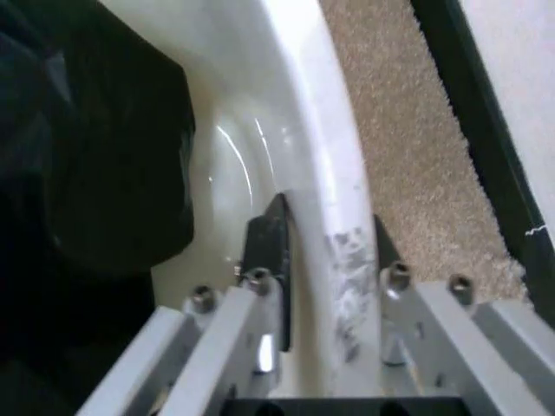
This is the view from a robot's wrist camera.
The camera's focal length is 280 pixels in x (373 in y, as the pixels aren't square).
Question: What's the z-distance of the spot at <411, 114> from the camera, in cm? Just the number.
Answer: 32.9

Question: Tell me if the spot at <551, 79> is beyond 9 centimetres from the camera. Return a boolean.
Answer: true

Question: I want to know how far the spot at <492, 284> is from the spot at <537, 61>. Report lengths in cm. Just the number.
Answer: 20.3

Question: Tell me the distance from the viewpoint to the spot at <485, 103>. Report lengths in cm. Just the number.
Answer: 28.2

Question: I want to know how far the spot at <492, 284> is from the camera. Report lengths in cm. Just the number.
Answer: 33.7

